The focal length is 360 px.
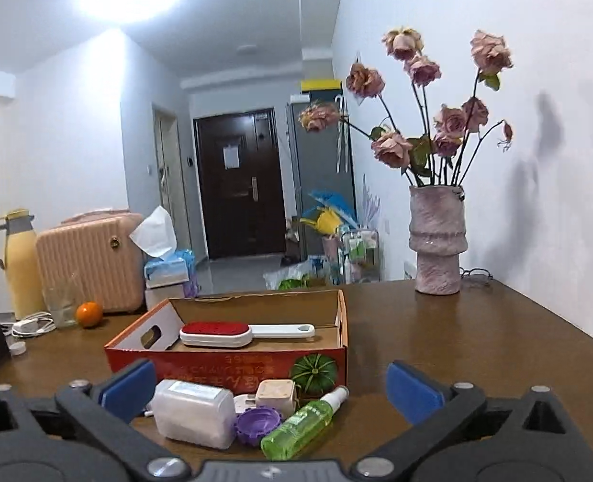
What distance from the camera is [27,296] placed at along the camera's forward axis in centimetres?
75.5

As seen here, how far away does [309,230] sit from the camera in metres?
3.37

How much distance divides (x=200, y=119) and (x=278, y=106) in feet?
3.74

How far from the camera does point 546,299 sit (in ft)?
1.94

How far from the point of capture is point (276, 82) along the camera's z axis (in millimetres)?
4733

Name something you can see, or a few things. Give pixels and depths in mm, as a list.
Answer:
- red-and-white lint brush (224,333): 560 mm
- beige cube (275,396): 365 mm
- flower vase (438,245): 707 mm
- green spray bottle (300,424): 313 mm
- purple lid (257,424): 331 mm
- white plastic container (195,417): 311 mm

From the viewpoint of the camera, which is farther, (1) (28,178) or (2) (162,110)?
(2) (162,110)

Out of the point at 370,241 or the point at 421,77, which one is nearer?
the point at 421,77

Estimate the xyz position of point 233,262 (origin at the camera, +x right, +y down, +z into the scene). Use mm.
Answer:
(-868, 295, 4884)

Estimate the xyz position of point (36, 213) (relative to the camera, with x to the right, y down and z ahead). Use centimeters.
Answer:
(-248.7, -34.0, 276.5)

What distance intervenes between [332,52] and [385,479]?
396.1 cm

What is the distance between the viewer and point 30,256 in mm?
764

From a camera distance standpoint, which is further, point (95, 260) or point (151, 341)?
point (95, 260)

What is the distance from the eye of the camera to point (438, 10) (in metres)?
0.89

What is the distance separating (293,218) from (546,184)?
4315mm

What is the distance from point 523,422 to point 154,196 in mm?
3756

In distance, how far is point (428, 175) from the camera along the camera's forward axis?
2.283ft

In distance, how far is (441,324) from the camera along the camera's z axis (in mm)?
587
